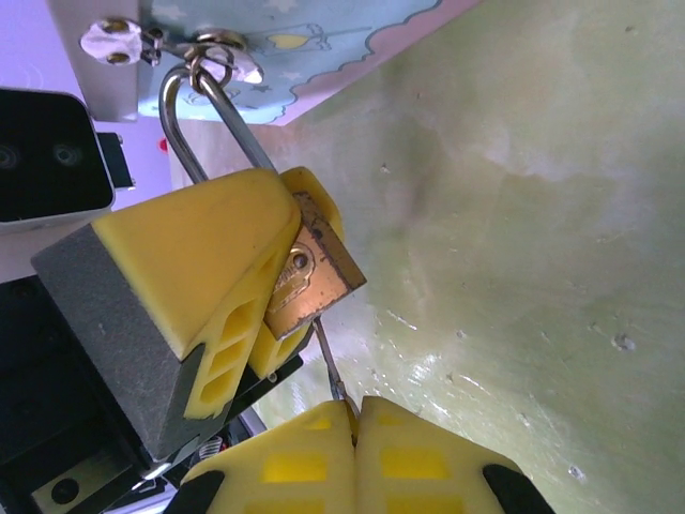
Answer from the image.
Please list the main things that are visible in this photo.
Padlock, thin metal key, yellow gripper fingers, metal hasp, patterned box, camera-like device, greenish surface

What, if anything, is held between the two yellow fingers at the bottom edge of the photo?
The fingers are holding a thin, dark metal object that looks like a key.

Quick one: depth of pixel x=352, y=382 (centimetres)? Tell me briefly.
About 17.4cm from the camera.

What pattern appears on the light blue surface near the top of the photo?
It bears a cartoon-like print with small stars and a scalloped edge.

Is the padlock at x=317, y=280 less than 5cm away from where the picture was taken? (Y/N)
N

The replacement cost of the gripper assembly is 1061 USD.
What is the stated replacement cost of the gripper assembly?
1061 USD

